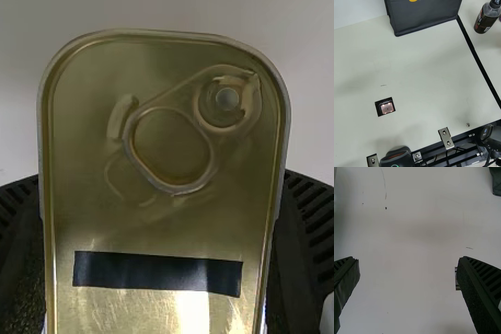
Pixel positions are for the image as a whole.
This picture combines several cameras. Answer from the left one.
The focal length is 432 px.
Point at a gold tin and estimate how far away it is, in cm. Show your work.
Pixel: (164, 221)
Edge pixels: (41, 215), (271, 232)
Apparent size = √((271 − 41)² + (232 − 215)²) = 231 px
Physical size ≈ 5.2 cm
Distance = focal length × physical size ÷ apparent size = 432 × 5.2 ÷ 231 = 9.7 cm
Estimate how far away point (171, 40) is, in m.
0.090
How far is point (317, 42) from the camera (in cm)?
19.0
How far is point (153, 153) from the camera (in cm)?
9.4
